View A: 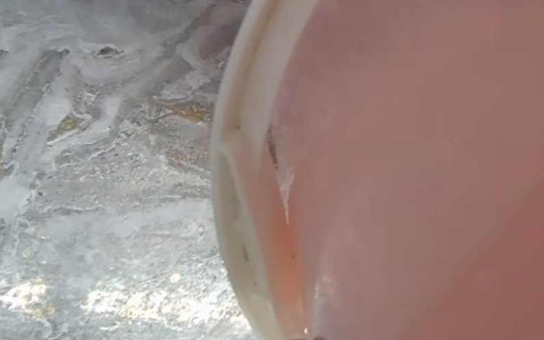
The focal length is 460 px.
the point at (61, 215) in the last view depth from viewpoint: 8.2 inches
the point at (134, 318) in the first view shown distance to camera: 8.8 inches
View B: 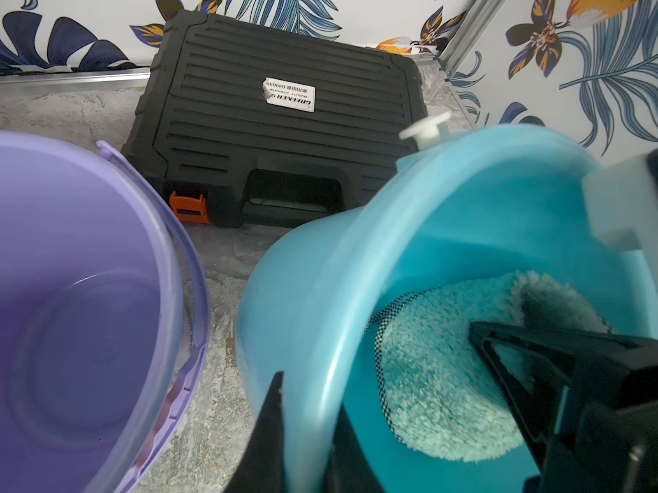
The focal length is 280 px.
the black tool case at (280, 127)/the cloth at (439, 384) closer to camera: The cloth
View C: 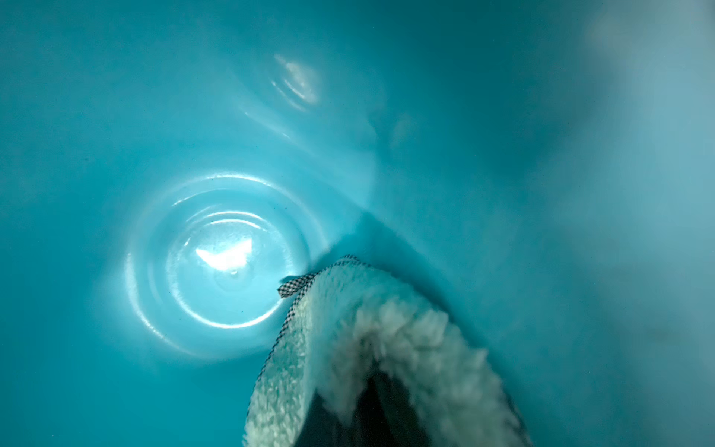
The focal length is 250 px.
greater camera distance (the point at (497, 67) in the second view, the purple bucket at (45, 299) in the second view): The point at (497, 67) in the second view
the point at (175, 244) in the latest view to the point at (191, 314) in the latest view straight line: 1.4 inches
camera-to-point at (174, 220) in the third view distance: 5.0 inches
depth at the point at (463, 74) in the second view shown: 23.5 inches
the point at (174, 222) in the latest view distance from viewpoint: 5.0 inches
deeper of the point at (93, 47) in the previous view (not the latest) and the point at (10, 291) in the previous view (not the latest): The point at (93, 47) in the previous view (not the latest)
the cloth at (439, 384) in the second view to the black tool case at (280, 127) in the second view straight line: 11.0 inches
